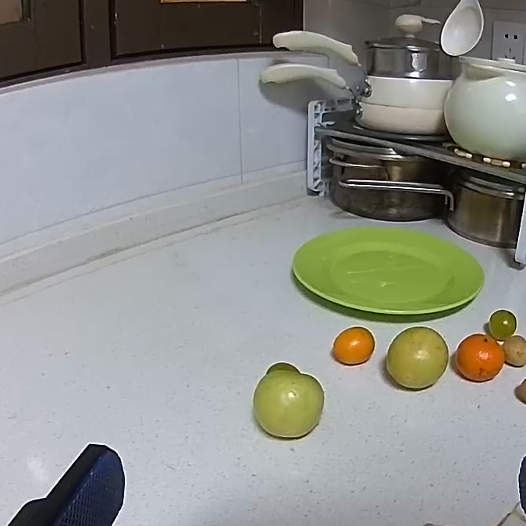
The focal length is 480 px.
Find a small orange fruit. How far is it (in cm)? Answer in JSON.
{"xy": [481, 358], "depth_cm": 38.7}
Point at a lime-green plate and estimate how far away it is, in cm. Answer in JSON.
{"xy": [376, 270], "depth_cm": 57.3}
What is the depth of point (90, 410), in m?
0.361
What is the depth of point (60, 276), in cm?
56.1
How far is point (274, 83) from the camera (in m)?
0.704
